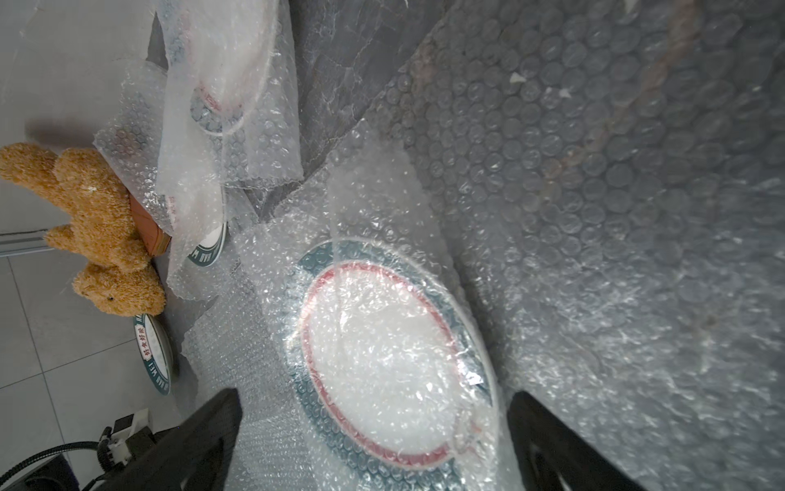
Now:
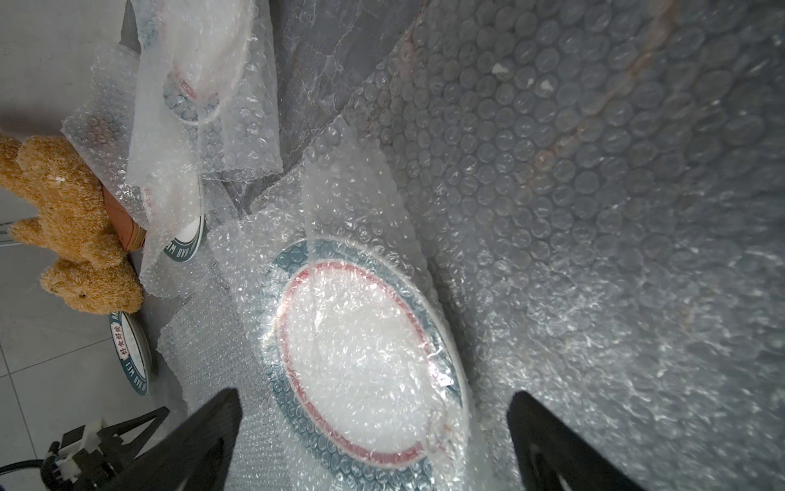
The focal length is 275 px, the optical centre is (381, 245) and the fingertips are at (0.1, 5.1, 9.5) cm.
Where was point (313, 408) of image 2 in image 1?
[337, 409]
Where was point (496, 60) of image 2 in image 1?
[521, 58]
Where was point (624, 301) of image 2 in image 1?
[662, 295]
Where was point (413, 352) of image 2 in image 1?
[440, 351]
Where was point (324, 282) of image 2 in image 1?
[350, 282]
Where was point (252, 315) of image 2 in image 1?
[277, 317]
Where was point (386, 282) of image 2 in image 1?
[412, 281]
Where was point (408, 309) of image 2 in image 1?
[434, 308]
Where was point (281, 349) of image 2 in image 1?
[305, 350]
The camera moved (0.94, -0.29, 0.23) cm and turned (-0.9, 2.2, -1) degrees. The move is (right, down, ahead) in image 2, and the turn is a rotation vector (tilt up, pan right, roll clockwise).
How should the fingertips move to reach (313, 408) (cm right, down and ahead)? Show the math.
Same point in image 1: (337, 409)
Lens distortion: small
With the camera's turn undone = (337, 409) rotated by (0.9, -2.2, 1) degrees = (324, 403)
Shift in x = 324 − 313 = 11 px
Pixels from centre = 324 − 381 = -57 px
Depth = (focal length × move right − pixels from centre × move ahead) ÷ shift = (275 × 0.94 − (-57) × 0.23) ÷ 11 = (258.5 − (-13.11)) ÷ 11 = 271.61 ÷ 11 = 24.7 cm
Right of the camera ≈ -6.1 cm
Down from the camera ≈ 13.7 cm
From the fingertips = (right, down, depth) − fingertips = (-6.1, 13.7, 24.7) − (0.1, 5.1, 9.5) = (-6.2, 8.6, 15.2) cm
Between the fingers? no
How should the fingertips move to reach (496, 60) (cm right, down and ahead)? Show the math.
Same point in image 1: (521, 58)
Lens distortion: small, but non-square pixels can throw off triangulation
Depth ≈ 14.2 cm
Right of the camera ≈ 6.0 cm
Down from the camera ≈ -8.9 cm
From the fingertips = (right, down, depth) − fingertips = (6.0, -8.9, 14.2) − (0.1, 5.1, 9.5) = (5.9, -14.0, 4.7) cm
Between the fingers? no
